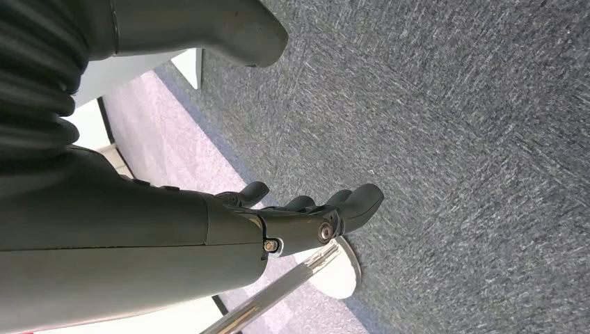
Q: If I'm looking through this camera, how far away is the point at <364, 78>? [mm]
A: The point at <364, 78> sits about 695 mm away.
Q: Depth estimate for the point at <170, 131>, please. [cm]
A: I'd estimate 186.0 cm.
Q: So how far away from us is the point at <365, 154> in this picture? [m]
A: The depth is 0.782 m.
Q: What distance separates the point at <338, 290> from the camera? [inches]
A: Approximately 42.6 in.
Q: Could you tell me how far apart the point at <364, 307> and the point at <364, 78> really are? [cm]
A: Just about 79.0 cm.
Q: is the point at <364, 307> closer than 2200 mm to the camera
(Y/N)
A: Y
